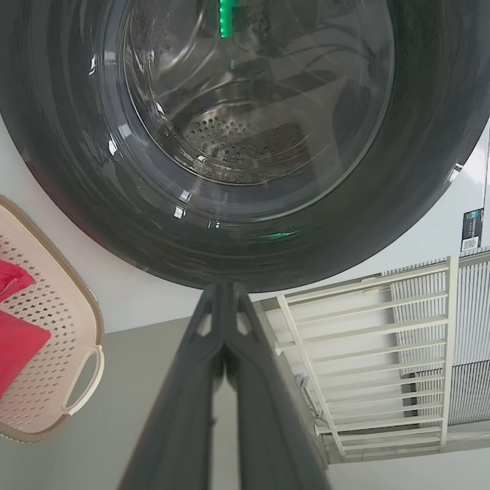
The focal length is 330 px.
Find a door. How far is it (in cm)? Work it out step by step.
Position in the image: (441, 170)
Opposite edges: (15, 146), (473, 146)
Span in pixels = 473 - 15 = 458 px
True span ~ 48.0 cm
Distance = focal length * true span / span in pixels = 330 * 48.0 / 458 = 34.6 cm
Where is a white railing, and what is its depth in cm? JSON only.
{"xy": [373, 354], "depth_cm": 180.4}
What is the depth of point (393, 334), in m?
1.733
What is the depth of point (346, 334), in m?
1.728
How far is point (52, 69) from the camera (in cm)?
34.1
